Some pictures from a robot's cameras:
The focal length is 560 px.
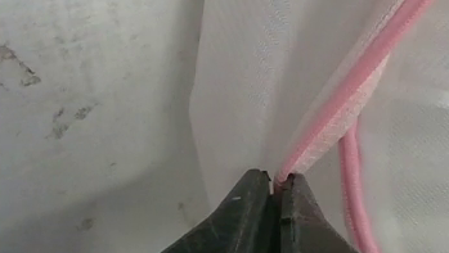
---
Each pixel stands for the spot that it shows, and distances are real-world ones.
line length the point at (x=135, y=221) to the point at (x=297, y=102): 7.0 centimetres
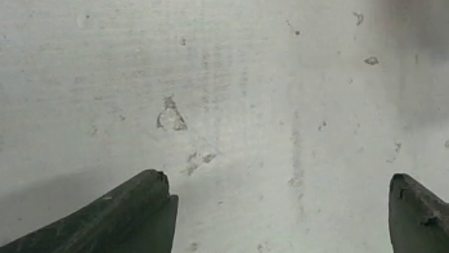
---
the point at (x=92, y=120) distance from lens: 19.0 centimetres
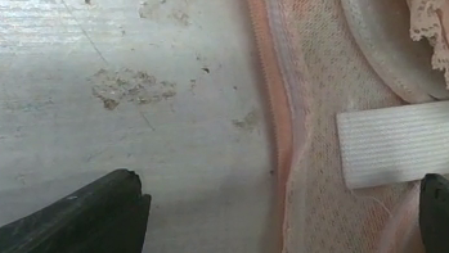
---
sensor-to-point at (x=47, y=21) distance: 14.6 centimetres
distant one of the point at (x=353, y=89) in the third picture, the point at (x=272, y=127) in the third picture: the point at (x=272, y=127) in the third picture
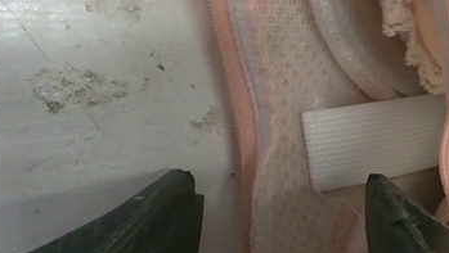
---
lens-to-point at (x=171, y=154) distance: 15.3 centimetres
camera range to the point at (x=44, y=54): 13.7 centimetres
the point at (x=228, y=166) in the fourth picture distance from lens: 16.0 centimetres
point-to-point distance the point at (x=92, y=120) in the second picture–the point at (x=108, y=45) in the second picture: 2.5 centimetres
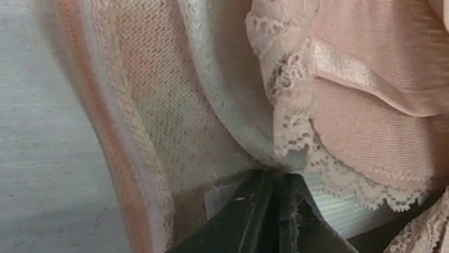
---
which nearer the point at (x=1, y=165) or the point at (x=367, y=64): the point at (x=1, y=165)
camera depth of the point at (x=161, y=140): 13.2 centimetres
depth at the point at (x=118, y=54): 12.4 centimetres
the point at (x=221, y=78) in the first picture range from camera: 17.0 centimetres
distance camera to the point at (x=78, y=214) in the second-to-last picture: 14.5 centimetres
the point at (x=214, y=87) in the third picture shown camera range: 16.1 centimetres
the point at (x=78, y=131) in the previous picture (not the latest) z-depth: 14.2 centimetres
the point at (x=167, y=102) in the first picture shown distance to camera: 19.6 centimetres
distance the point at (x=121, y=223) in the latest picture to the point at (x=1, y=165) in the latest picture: 3.0 centimetres
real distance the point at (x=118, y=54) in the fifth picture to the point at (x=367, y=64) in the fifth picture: 6.8 centimetres
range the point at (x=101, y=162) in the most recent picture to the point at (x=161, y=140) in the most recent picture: 1.4 centimetres
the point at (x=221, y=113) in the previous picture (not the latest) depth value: 15.7 centimetres
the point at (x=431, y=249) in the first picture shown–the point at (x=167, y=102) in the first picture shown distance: 10.0 centimetres
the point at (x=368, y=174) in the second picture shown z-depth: 28.7 centimetres
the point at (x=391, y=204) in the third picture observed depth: 14.2 centimetres
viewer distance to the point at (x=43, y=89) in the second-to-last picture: 13.8 centimetres
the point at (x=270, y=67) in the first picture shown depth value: 16.3 centimetres
